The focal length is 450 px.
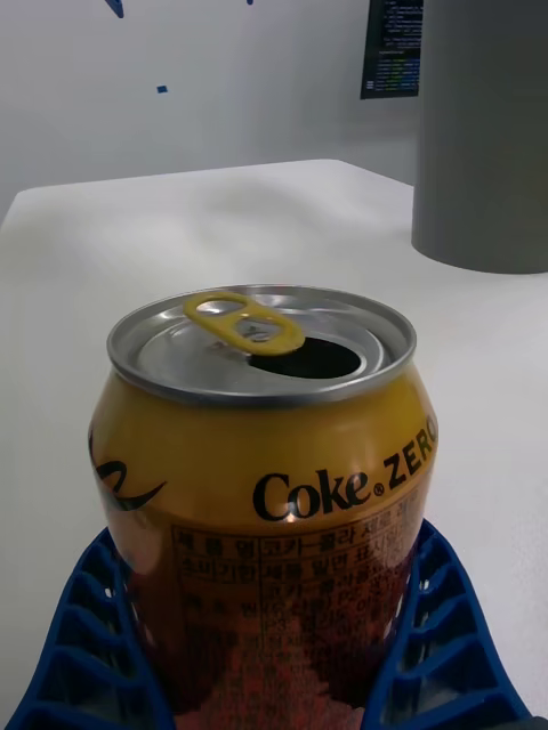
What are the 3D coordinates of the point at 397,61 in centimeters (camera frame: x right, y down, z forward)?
(39.5, -94.7, 136.2)

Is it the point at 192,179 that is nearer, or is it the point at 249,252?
the point at 249,252

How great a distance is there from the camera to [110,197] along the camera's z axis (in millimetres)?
707

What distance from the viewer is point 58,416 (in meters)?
0.26

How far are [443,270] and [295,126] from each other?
1313 millimetres

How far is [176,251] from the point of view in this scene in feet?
1.62

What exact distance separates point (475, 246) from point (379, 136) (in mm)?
1406

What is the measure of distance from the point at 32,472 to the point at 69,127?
1.48m

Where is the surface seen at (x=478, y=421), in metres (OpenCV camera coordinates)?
(0.119, 0.030, 0.253)

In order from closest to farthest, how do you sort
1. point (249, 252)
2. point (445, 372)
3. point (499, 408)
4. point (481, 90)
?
point (499, 408), point (445, 372), point (481, 90), point (249, 252)

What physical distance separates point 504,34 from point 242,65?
1.30 metres

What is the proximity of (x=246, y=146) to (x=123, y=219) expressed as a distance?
108.0 centimetres

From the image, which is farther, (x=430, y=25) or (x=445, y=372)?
(x=430, y=25)

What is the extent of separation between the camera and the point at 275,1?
1.32 m

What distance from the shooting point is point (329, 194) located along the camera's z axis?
27.84 inches

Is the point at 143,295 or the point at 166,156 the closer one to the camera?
the point at 143,295

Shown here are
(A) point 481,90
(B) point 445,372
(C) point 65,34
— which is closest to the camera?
(B) point 445,372

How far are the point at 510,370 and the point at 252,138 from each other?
1464mm

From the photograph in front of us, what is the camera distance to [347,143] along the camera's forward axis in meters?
1.59

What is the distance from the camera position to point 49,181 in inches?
56.12

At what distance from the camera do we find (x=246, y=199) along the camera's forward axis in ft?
2.28

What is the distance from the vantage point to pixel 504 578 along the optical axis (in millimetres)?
174

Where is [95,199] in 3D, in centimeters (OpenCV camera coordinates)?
(-27.3, -26.7, 69.9)
